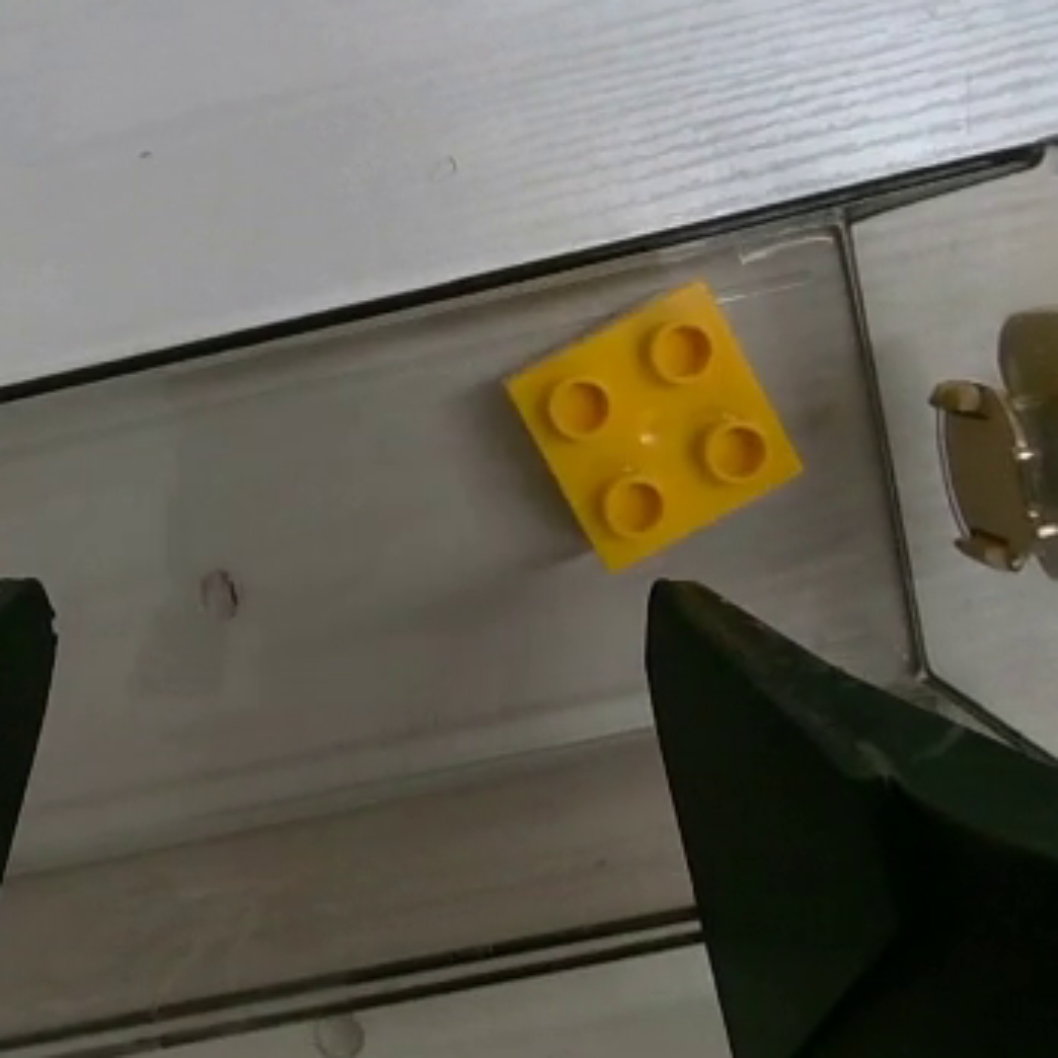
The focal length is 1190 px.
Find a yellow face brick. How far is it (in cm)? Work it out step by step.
Location: (652, 414)
Edges: (557, 478), (753, 373)
Apparent size = √((753 − 557)² + (478 − 373)²) = 222 px
True size ≈ 3.1 cm
Depth = focal length × true size ÷ apparent size = 1190 × 3.1 ÷ 222 = 16.6 cm
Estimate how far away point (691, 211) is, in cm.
18.5
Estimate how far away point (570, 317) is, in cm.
18.8
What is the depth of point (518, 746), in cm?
19.7
